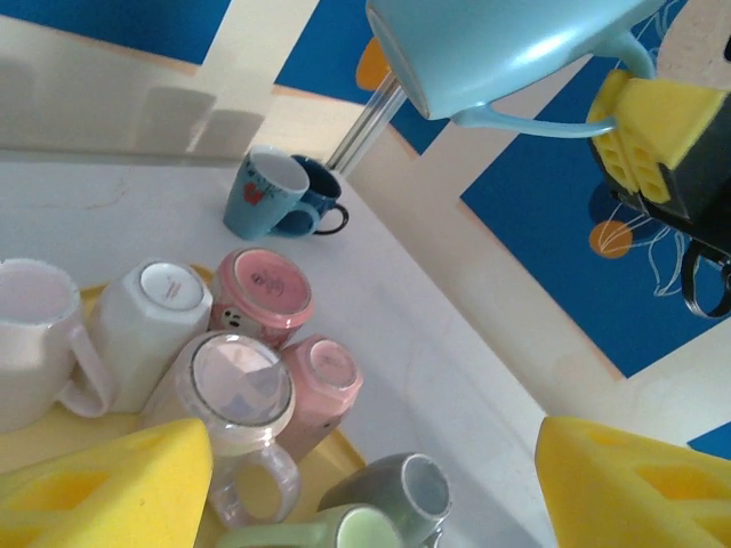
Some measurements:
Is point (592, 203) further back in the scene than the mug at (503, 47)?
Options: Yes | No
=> Yes
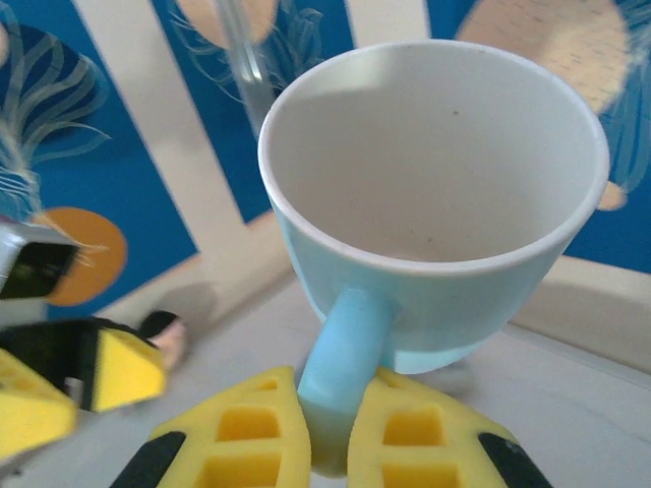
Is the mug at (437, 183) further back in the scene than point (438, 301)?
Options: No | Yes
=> Yes
